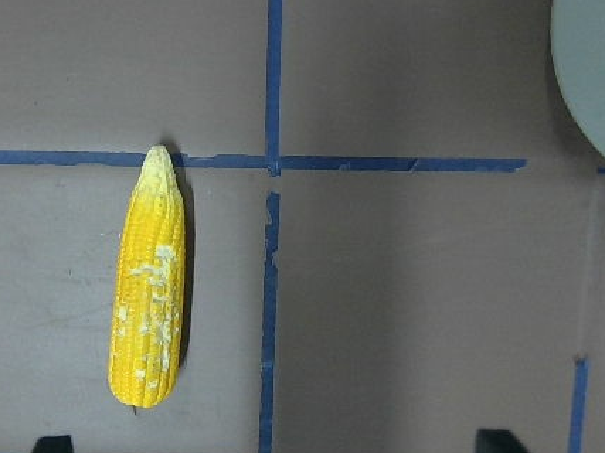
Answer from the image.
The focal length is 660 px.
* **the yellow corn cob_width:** 45 mm.
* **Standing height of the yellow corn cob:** 50 mm.
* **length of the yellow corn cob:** 184 mm.
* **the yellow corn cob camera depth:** 449 mm.
